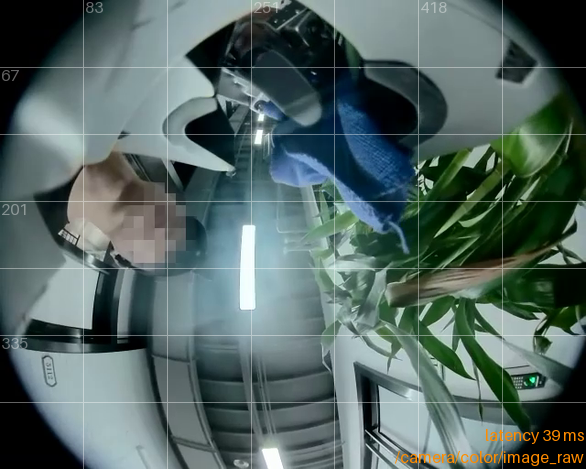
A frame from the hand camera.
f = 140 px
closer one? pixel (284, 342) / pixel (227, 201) pixel (284, 342)
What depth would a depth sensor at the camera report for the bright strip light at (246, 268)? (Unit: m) approx. 2.10 metres
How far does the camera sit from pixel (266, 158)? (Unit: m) approx. 4.12 metres
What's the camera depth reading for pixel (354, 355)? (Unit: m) approx. 1.18 metres
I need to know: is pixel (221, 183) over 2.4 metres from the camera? yes
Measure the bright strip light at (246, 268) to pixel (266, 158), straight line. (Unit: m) approx. 3.63 metres
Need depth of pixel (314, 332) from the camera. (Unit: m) approx. 1.97 metres
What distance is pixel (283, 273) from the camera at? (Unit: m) approx. 2.41 metres
